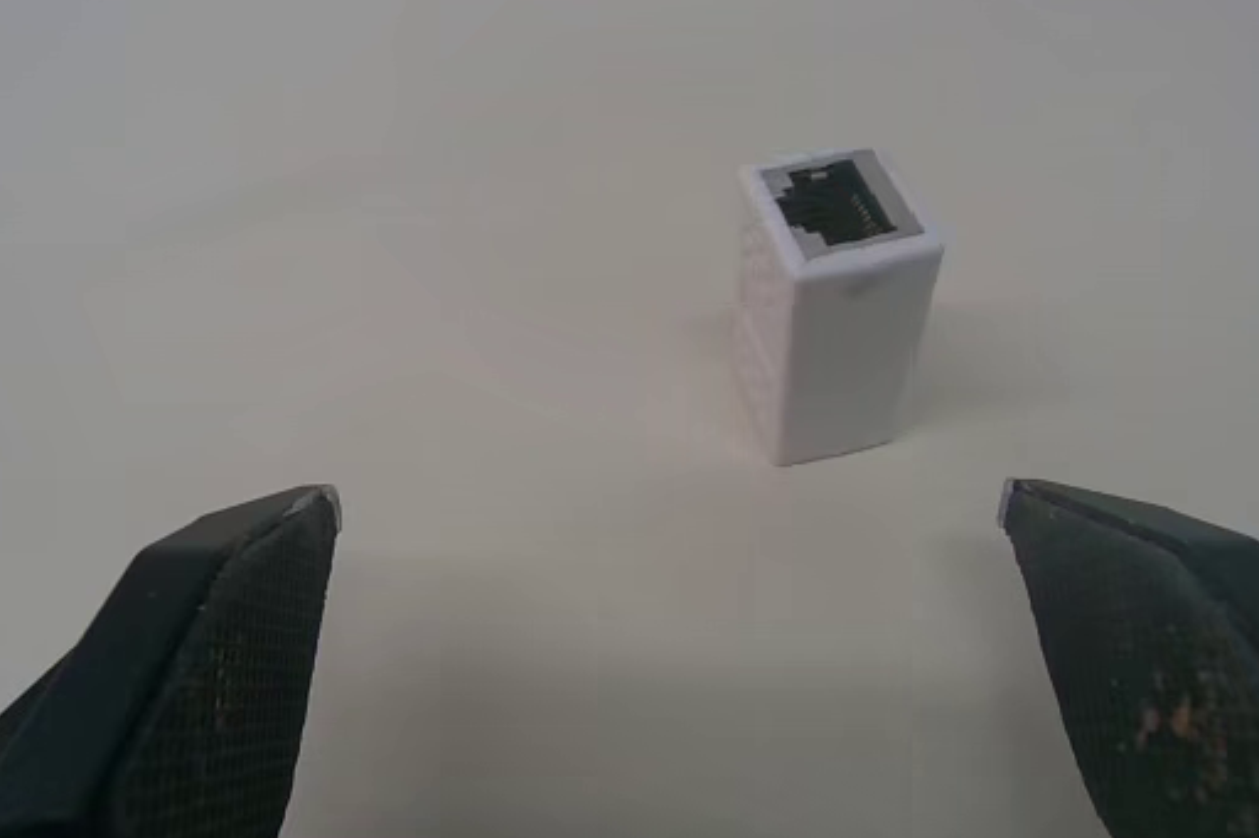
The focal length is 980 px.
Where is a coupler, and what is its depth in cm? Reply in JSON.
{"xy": [837, 308], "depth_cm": 11.0}
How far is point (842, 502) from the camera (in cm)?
12.6
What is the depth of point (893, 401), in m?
0.124
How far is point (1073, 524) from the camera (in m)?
0.088
